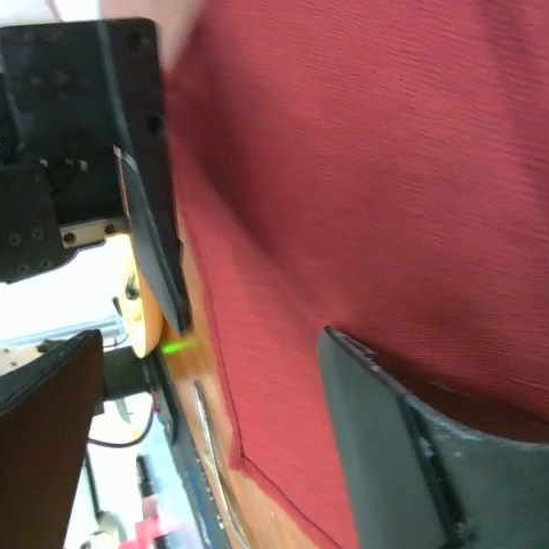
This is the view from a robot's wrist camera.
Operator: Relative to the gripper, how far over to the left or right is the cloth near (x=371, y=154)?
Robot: right 4.6 centimeters
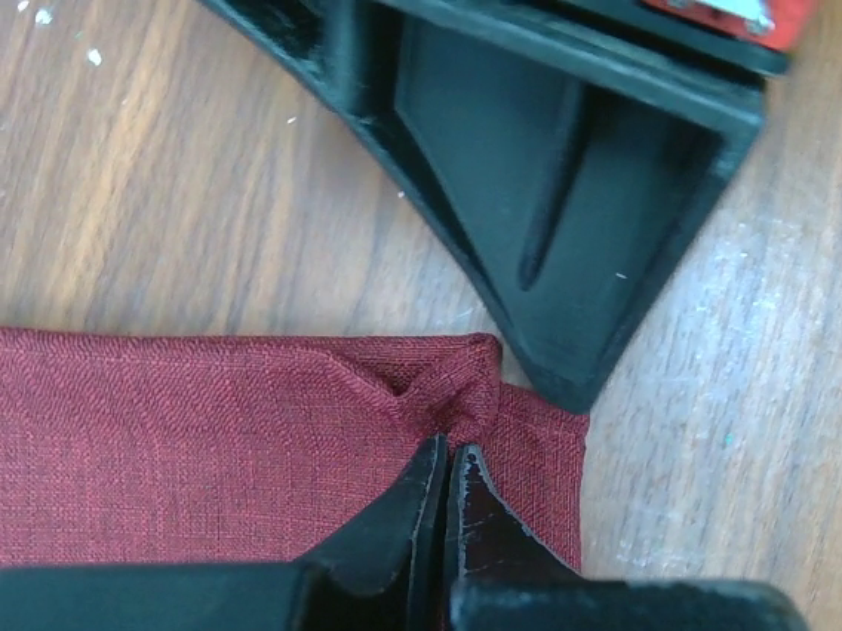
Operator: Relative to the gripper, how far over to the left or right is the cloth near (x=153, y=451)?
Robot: left 8.5 centimeters
